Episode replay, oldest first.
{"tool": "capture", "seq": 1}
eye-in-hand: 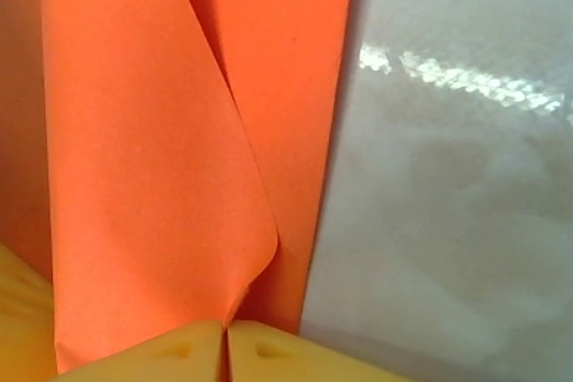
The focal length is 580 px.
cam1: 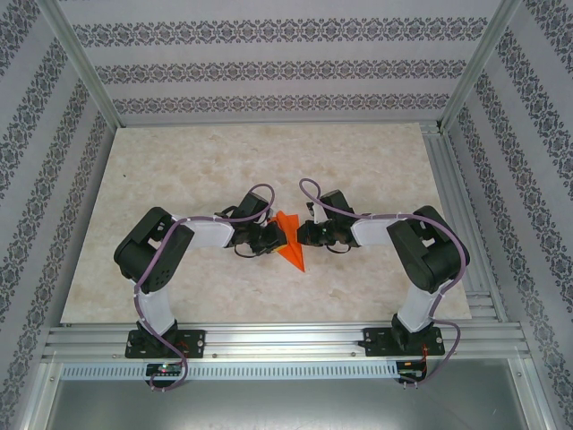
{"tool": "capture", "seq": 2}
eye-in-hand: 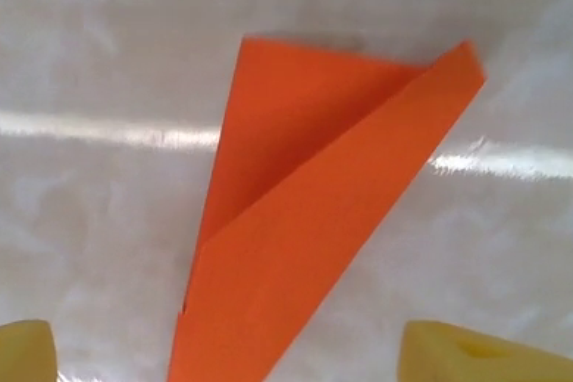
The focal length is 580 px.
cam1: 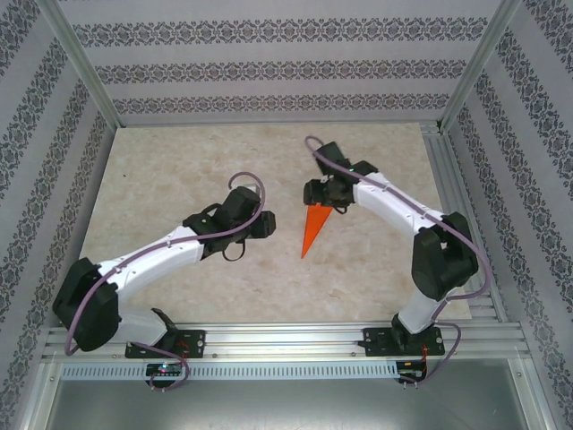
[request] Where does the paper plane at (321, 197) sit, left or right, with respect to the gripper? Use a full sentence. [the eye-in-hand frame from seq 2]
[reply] Horizontally, the paper plane at (321, 197) is offset from the gripper to the right.
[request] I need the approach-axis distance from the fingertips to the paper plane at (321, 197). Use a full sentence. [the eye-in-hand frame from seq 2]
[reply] The along-axis distance from the fingertips to the paper plane at (321, 197) works out to 9.3 cm.
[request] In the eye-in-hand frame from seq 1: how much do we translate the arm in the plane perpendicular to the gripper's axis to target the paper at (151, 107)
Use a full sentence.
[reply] The gripper is lined up with the paper at (151, 107) once it moves 1.2 cm to the left and 3.6 cm up.
